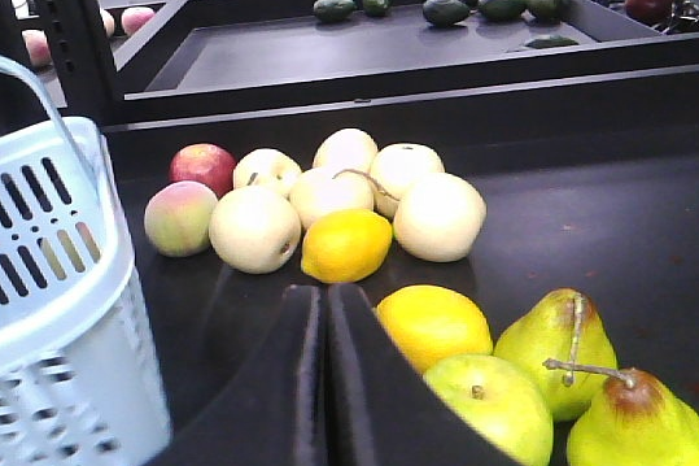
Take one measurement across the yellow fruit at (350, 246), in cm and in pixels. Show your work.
True span: about 7.9 cm
Edge pixels: (302, 246), (389, 246)
Span in the image = 389 - 302 = 87 px
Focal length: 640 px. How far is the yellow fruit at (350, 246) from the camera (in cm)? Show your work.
Depth = focal length * true span / span in the image = 640 * 7.9 / 87 = 58.1 cm
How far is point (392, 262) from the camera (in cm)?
60.6
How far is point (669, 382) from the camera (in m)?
0.441
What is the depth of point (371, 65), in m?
1.160
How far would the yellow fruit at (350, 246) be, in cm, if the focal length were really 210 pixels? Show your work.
Depth = focal length * true span / span in the image = 210 * 7.9 / 87 = 19.1 cm
